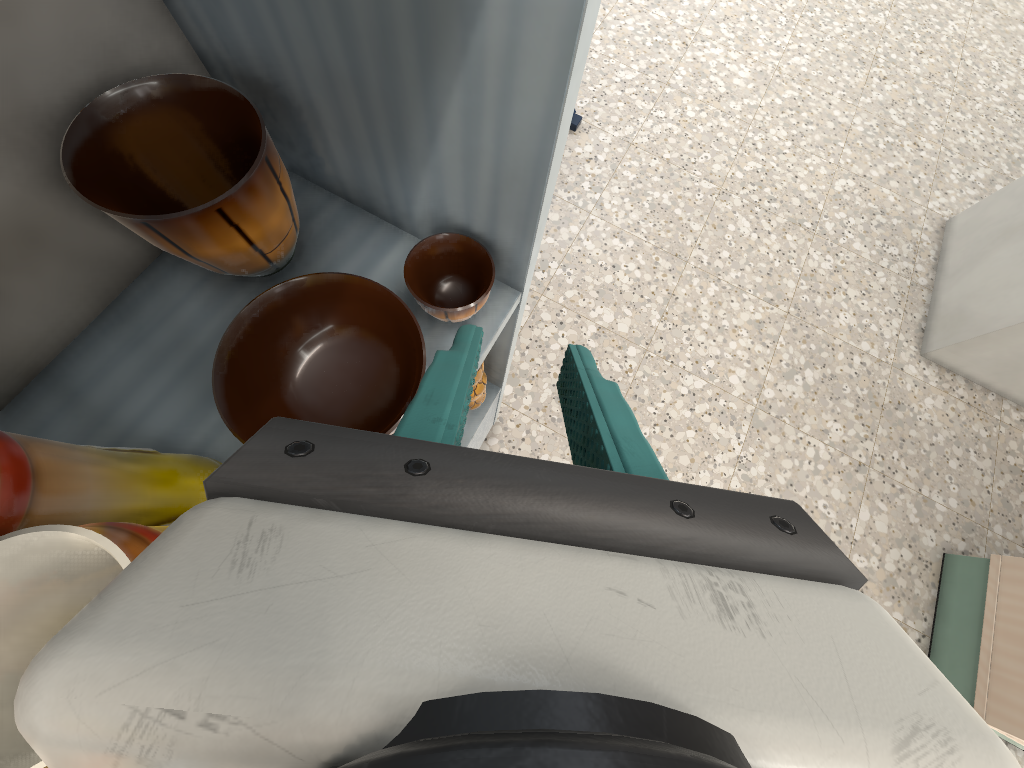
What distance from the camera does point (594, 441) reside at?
0.117 metres

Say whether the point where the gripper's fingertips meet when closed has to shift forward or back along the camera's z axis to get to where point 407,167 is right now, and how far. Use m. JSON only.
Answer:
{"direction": "forward", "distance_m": 0.149}

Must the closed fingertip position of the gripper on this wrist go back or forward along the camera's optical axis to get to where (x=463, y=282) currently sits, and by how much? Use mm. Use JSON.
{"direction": "forward", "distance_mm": 223}

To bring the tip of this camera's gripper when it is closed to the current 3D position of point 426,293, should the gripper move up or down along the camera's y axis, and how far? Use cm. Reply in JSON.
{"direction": "up", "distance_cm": 8.1}

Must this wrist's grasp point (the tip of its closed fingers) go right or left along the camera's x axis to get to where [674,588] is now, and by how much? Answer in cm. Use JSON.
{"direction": "right", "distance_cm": 1.9}

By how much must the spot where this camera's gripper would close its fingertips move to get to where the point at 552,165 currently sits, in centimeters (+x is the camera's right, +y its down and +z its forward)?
(2.3, -13.8, 7.6)

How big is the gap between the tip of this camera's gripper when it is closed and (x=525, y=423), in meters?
1.044

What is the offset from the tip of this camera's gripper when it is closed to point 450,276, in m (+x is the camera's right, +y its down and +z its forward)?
(-0.071, -0.103, 0.220)

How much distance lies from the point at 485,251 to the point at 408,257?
0.238 ft

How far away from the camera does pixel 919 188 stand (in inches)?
65.88

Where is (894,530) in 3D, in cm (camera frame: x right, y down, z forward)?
(124.1, 47.5, 122.4)

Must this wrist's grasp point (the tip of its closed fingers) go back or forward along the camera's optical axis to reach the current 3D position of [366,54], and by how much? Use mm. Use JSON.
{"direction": "forward", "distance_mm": 69}

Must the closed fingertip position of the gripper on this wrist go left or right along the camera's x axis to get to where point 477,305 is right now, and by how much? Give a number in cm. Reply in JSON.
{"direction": "left", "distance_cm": 3.7}

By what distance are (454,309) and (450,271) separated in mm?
80

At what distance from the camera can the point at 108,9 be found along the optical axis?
281 mm

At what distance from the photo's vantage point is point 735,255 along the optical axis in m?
1.482

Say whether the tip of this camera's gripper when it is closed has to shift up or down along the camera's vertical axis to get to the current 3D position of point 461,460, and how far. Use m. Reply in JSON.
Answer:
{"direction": "down", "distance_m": 0.027}

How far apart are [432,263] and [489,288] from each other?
0.076m

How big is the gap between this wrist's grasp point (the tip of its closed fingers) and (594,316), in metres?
1.224

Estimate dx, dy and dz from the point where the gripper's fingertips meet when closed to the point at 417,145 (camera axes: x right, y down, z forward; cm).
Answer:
(-8.1, -18.0, 11.9)
